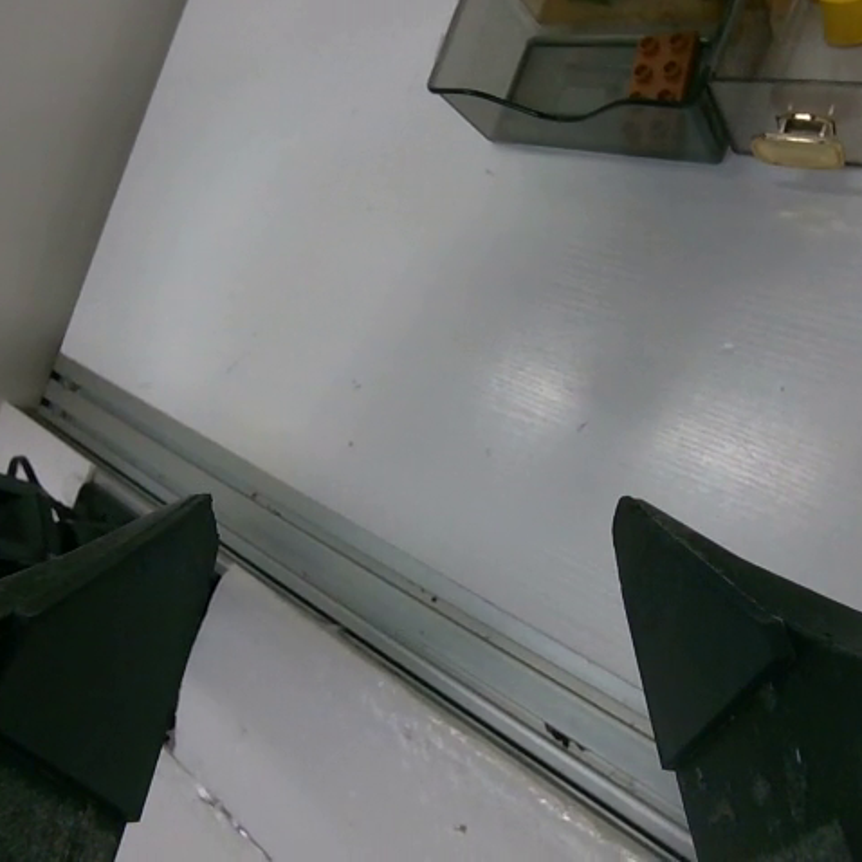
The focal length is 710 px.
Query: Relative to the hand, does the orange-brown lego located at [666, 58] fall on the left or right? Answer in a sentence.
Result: In this image, the orange-brown lego located at [666, 58] sits on the gripper's right.
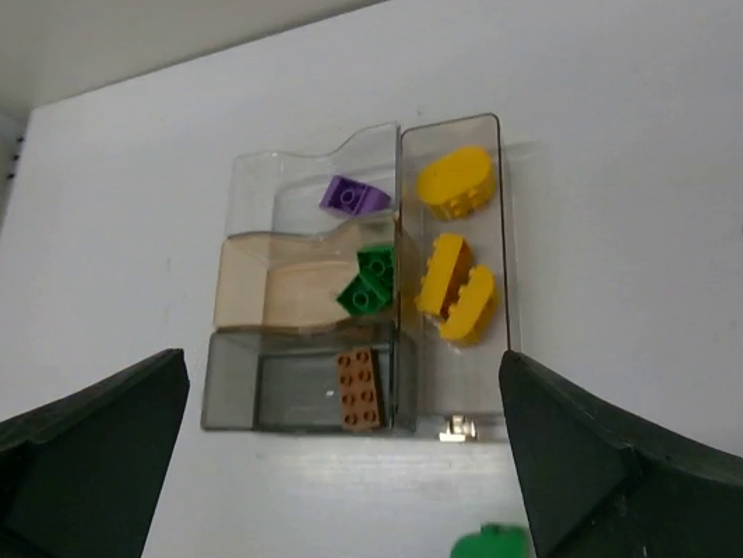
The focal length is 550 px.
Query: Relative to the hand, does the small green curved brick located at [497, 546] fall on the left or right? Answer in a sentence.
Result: In this image, the small green curved brick located at [497, 546] sits on the gripper's right.
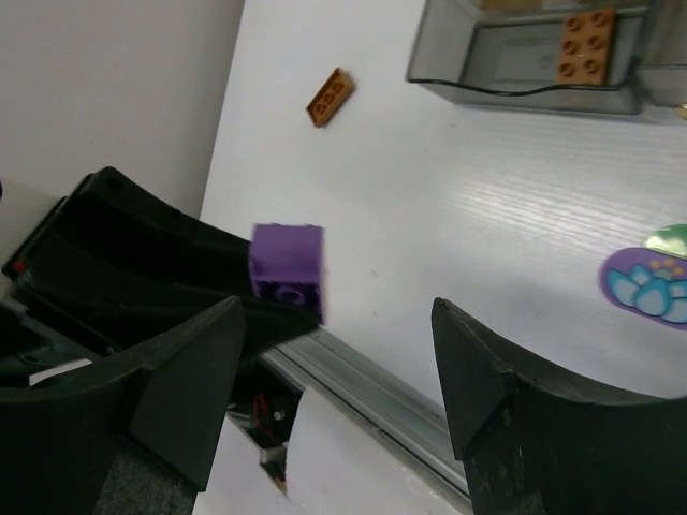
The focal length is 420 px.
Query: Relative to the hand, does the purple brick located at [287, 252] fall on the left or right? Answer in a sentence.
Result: In this image, the purple brick located at [287, 252] sits on the gripper's left.
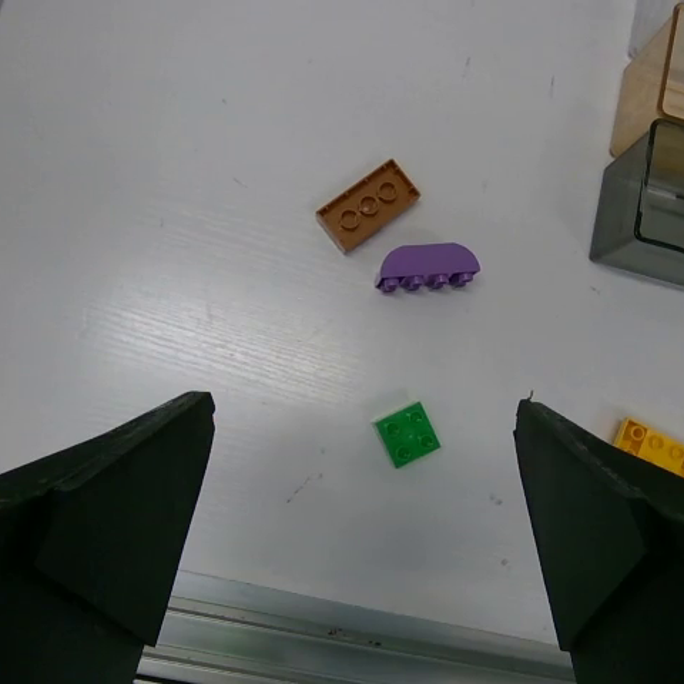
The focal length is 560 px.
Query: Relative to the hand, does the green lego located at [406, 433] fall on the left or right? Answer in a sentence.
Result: In this image, the green lego located at [406, 433] sits on the gripper's right.
